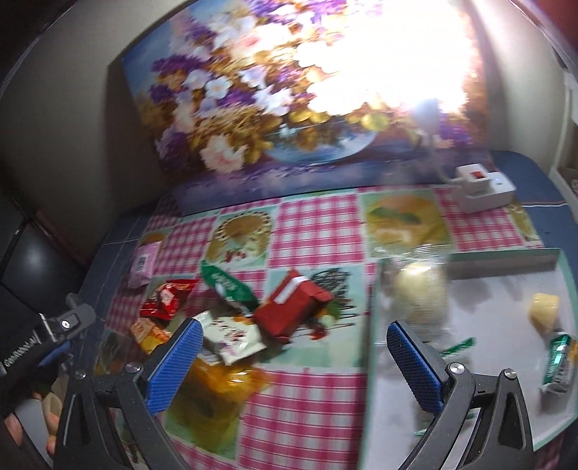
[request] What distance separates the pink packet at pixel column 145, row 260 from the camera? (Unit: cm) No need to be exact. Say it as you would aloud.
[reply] thirty-four centimetres
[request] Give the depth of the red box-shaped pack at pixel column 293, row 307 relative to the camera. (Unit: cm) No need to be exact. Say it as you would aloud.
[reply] twenty-two centimetres
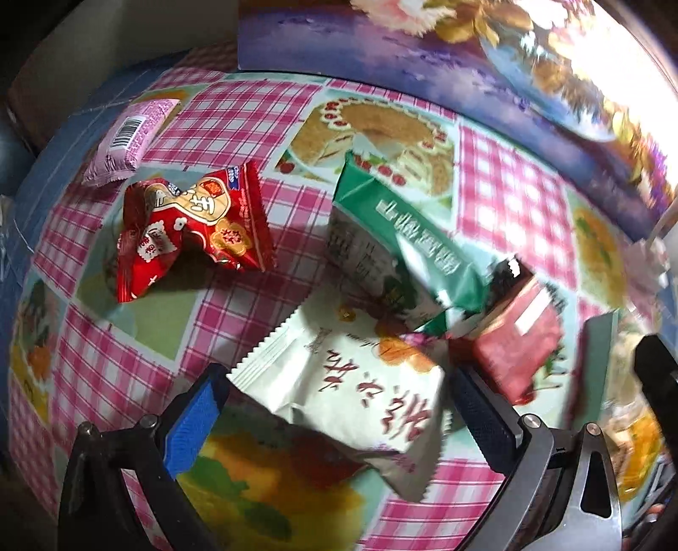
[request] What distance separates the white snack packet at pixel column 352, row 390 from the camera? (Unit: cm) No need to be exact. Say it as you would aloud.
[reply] nine centimetres
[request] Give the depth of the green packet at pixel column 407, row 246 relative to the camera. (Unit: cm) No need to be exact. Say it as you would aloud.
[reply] nine centimetres
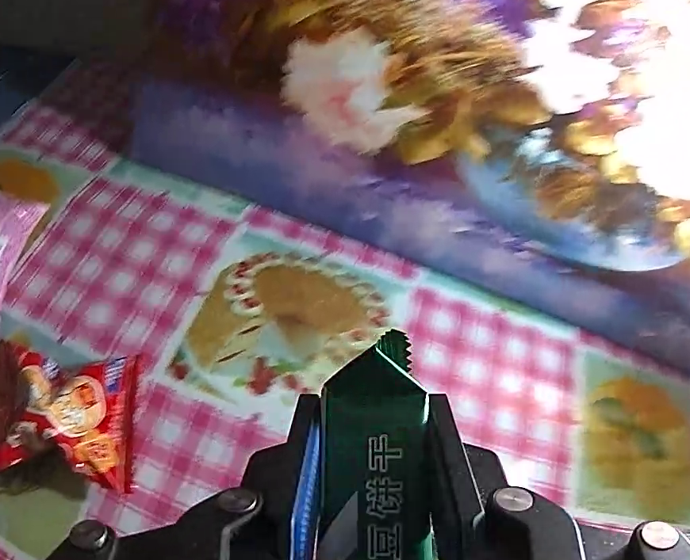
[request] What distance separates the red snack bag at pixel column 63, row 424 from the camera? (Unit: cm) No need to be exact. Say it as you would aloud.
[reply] eighteen centimetres
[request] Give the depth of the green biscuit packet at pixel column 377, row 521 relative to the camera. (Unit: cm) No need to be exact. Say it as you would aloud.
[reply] nine centimetres
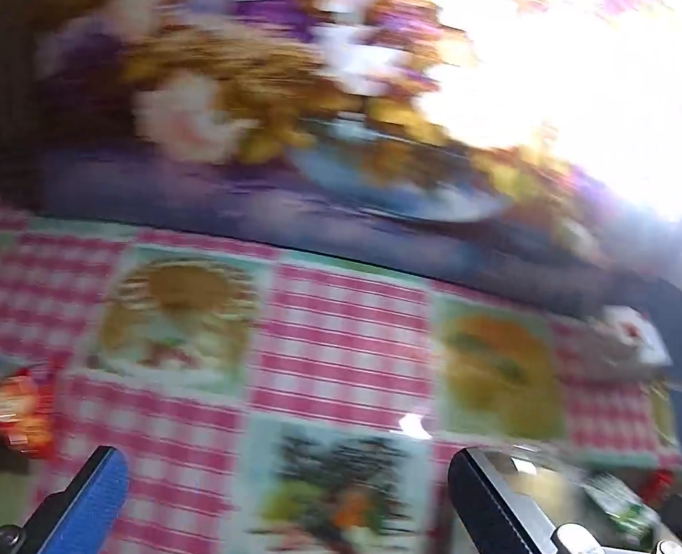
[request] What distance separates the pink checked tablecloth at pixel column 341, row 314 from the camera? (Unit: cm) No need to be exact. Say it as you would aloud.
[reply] twenty-nine centimetres
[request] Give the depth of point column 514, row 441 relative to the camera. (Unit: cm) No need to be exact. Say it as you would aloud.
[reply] twenty-five centimetres
